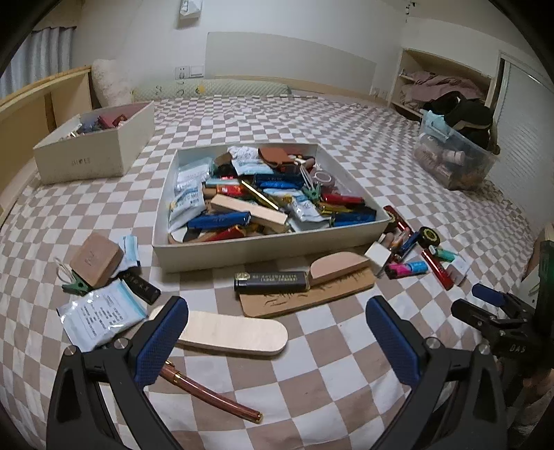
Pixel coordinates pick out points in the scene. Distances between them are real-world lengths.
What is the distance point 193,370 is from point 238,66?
1.37 meters

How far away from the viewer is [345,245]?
285 millimetres

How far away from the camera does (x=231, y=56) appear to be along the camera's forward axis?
87.5 centimetres

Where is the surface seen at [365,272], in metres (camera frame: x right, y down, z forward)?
(0.117, 0.046, 0.254)

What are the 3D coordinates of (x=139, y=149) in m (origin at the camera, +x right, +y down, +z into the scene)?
(-0.356, -0.230, 0.437)

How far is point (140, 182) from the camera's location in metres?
0.36

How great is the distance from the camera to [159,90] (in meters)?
0.80

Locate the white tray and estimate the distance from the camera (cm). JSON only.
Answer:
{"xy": [270, 247], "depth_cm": 24.0}

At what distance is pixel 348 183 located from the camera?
36.6 cm

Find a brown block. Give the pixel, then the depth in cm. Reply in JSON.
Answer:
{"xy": [97, 260], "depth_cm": 19.0}

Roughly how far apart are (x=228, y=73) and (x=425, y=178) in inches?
45.35

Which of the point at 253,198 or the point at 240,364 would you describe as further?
the point at 253,198

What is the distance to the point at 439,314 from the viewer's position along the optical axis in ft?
0.69

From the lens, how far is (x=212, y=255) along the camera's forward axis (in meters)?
0.23

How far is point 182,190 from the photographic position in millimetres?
301

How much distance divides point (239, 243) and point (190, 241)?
0.07 metres

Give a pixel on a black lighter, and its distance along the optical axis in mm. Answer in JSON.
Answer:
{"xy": [272, 279], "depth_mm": 222}

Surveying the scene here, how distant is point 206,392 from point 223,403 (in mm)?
17

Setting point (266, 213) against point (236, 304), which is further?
point (266, 213)

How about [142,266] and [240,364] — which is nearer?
[240,364]

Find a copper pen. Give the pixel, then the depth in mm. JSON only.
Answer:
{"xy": [210, 394], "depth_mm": 134}

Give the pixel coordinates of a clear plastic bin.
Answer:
(454, 162)

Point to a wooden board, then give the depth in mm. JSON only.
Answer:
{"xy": [308, 294], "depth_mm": 225}
